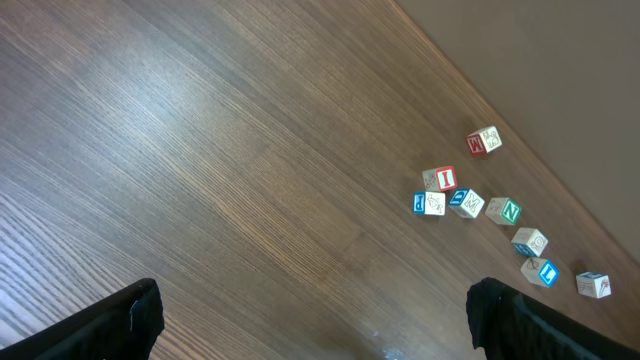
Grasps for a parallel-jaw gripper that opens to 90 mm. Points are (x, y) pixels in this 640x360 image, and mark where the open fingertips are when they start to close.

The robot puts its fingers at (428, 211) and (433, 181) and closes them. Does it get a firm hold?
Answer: No

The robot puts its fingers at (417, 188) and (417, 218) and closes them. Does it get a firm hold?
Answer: Yes

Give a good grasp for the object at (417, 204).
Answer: [[418, 219], [423, 188]]

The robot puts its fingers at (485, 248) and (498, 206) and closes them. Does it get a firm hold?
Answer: No

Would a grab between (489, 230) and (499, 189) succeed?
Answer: Yes

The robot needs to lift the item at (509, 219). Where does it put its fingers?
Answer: [[496, 191], [497, 230]]

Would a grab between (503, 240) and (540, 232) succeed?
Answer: Yes

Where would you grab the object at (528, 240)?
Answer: [[510, 253], [533, 226]]

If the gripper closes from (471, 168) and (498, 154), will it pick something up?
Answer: No

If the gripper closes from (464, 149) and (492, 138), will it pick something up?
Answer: Yes

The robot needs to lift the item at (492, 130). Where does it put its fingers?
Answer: [[471, 116], [485, 168]]

